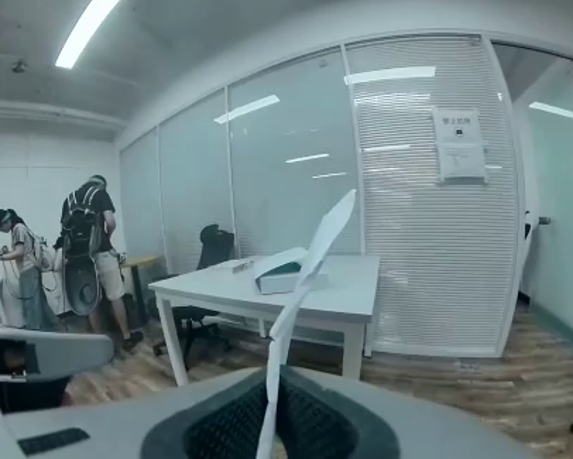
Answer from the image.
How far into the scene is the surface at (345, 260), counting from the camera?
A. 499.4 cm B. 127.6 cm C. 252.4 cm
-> B. 127.6 cm
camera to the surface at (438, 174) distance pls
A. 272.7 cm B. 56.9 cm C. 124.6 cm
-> C. 124.6 cm
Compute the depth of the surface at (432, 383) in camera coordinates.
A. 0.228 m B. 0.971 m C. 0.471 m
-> B. 0.971 m
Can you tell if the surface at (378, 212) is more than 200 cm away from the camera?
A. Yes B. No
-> B. No
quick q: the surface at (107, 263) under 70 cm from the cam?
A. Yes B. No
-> B. No
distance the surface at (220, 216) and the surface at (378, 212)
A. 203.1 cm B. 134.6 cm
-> B. 134.6 cm
